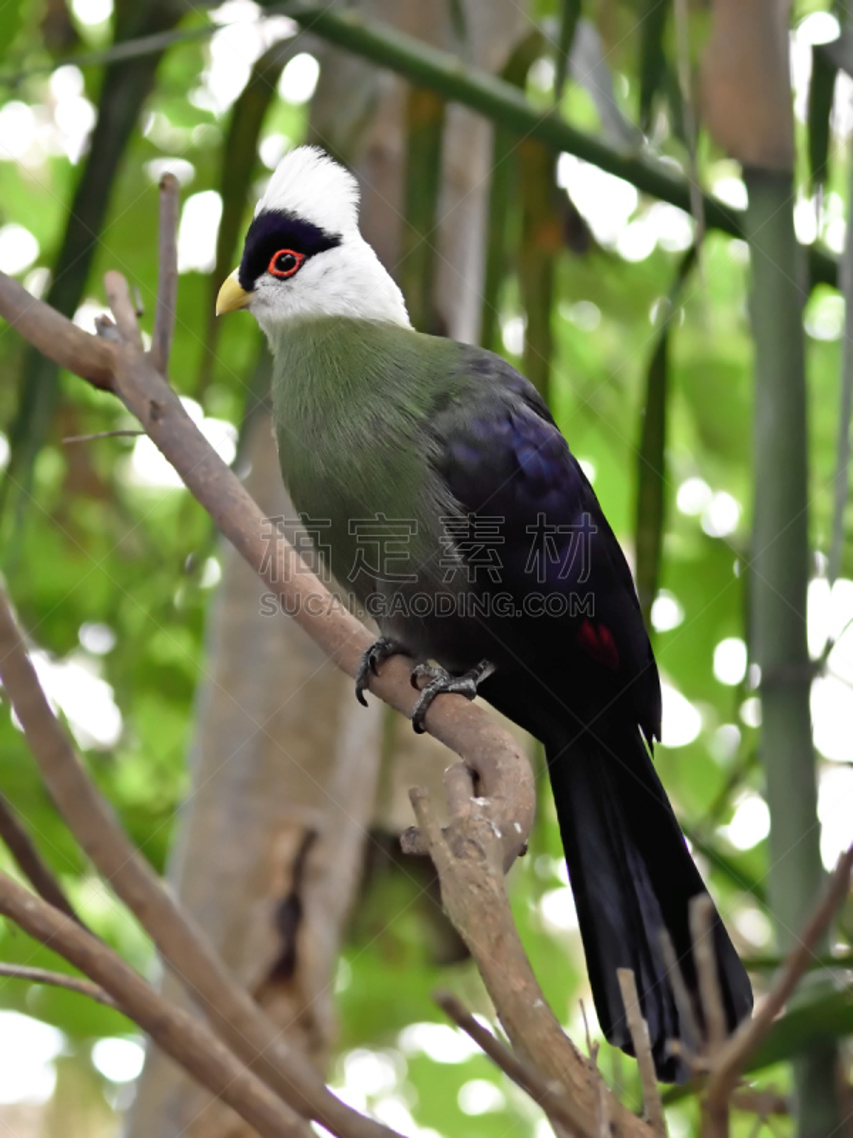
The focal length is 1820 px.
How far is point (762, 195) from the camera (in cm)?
68.2
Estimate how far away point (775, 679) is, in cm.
64.7
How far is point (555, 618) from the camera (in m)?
0.73
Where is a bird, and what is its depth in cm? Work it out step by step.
Position in the image: (479, 573)
Endpoints: (273, 175), (728, 1029)
Span in the image = √((728 − 273)² + (1029 − 175)²) = 968 px
True span ≈ 39.0 cm
Distance = focal length × true span / span in the image = 1820 × 39.0 / 968 = 73.3 cm
